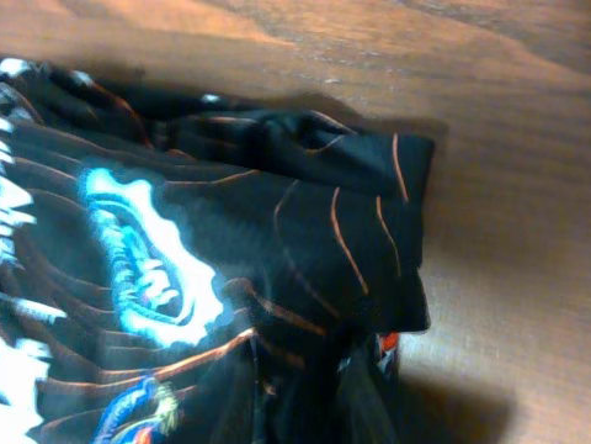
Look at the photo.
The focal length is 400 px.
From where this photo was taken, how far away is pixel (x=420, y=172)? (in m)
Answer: 0.122 meters
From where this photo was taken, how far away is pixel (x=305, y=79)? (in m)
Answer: 0.132 meters
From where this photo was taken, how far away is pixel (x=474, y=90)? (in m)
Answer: 0.118 meters
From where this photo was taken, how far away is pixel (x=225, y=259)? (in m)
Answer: 0.118 meters
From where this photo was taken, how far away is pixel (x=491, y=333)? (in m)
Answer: 0.121 meters
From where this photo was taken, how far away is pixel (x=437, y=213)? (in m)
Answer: 0.124 meters
